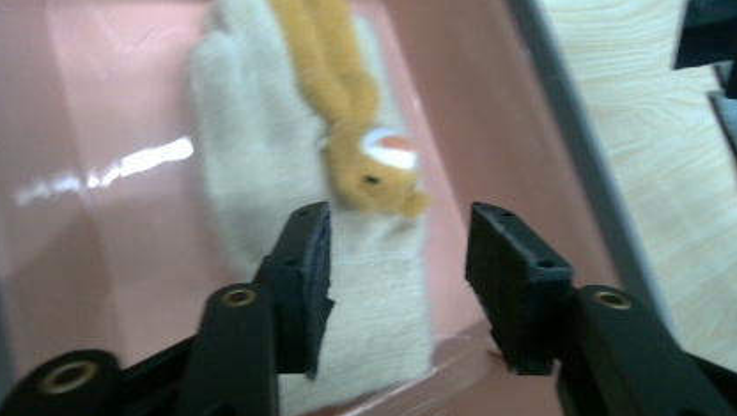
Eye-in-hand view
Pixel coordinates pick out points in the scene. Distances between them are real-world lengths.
need distance the point at (20, 25) to the point at (532, 27) Answer: ~20.9 centimetres
Of the point at (287, 298) and the point at (108, 303), which one is farther from the camera? Answer: the point at (108, 303)
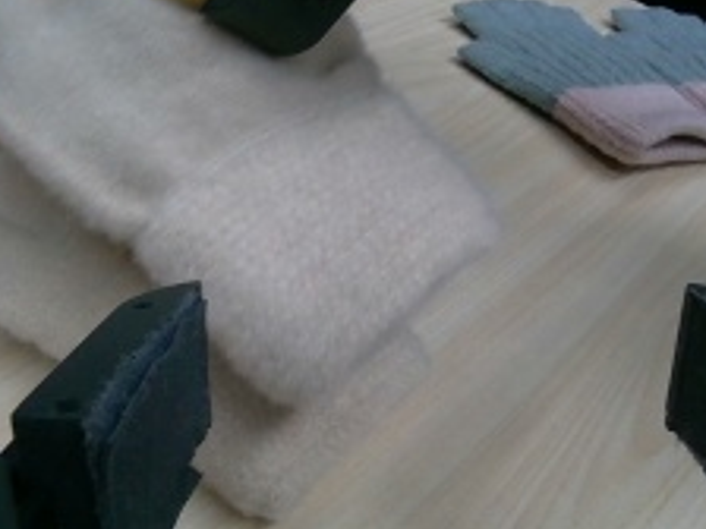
need distance the point at (389, 102) to the point at (152, 256) Answer: ~6.9 centimetres
Of the point at (99, 404) and the point at (234, 96), which one is farther from the camera? Answer: the point at (234, 96)
